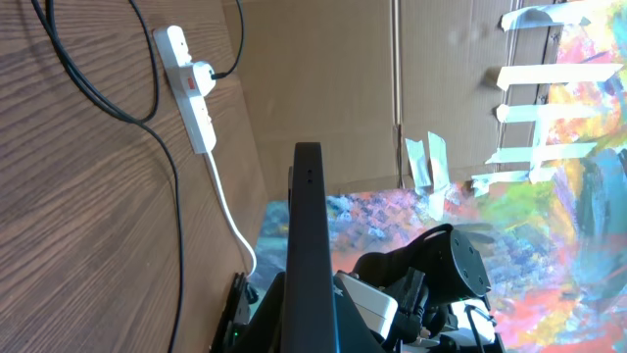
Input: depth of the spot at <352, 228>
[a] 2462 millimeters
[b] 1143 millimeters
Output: b
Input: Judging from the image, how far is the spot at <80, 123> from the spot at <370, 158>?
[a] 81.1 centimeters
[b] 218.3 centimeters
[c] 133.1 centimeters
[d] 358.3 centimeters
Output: a
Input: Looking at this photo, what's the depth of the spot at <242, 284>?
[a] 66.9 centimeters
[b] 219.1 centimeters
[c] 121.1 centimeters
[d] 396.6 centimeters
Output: a
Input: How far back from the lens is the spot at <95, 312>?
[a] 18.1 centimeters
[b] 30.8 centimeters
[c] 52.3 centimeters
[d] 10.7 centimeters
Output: b
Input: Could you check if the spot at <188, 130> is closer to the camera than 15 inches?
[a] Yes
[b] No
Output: b
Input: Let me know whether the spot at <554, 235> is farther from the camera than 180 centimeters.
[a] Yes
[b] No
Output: b
